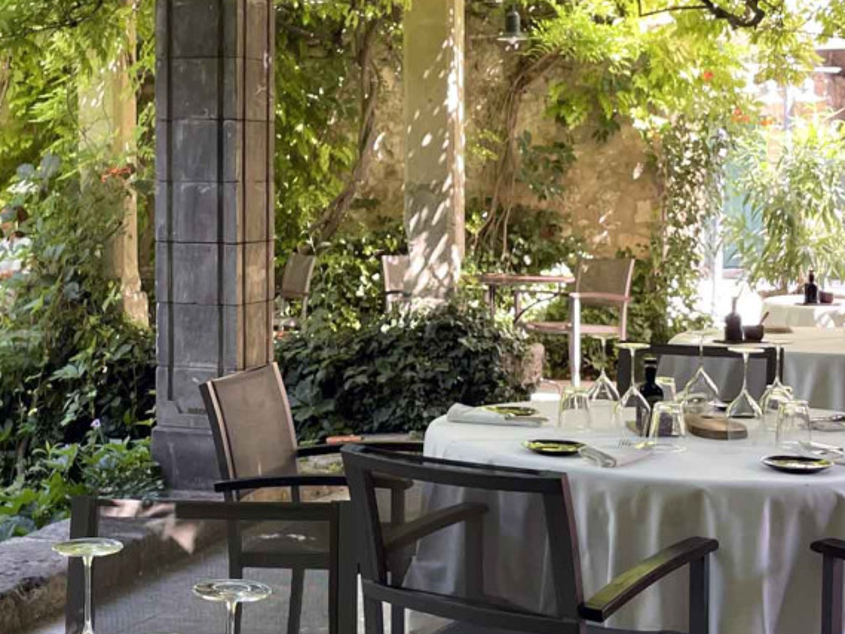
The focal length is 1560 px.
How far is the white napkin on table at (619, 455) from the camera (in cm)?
395.7
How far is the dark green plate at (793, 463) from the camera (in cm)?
385.4
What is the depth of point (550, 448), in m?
4.113
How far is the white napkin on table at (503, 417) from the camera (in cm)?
468.0
